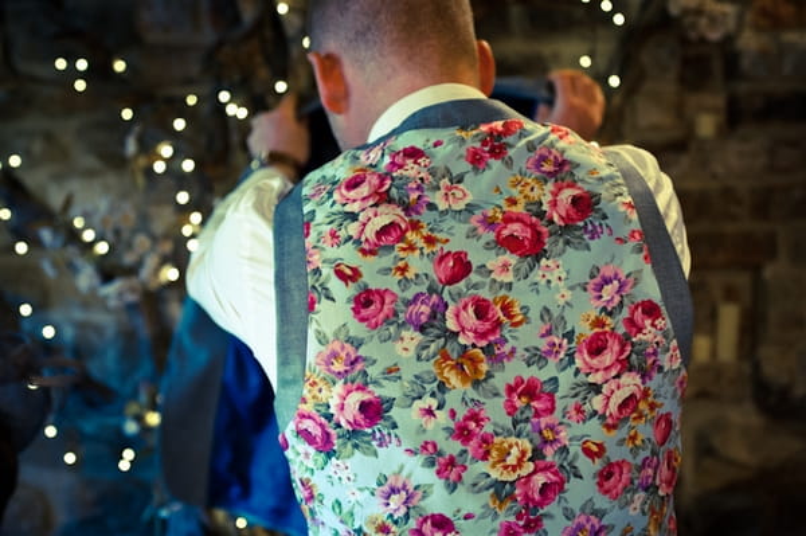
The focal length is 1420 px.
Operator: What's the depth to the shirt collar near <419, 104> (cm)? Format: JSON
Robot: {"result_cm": 149}
